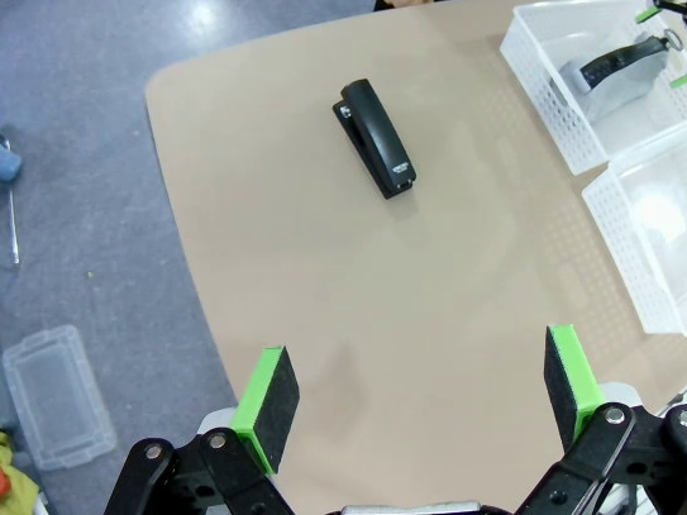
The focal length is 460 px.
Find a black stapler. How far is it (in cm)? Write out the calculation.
Position in the image: (359, 110)
Opposite edges: (345, 86), (405, 190)
Size in the image = sqrt((405 - 345)**2 + (190 - 86)**2) = 120 px
Actual size ~ 11.9 cm
Depth = focal length * actual size / size in the image = 460 * 11.9 / 120 = 45.6 cm
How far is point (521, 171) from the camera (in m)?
0.51
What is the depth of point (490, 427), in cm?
41.7
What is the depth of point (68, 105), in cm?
138.0
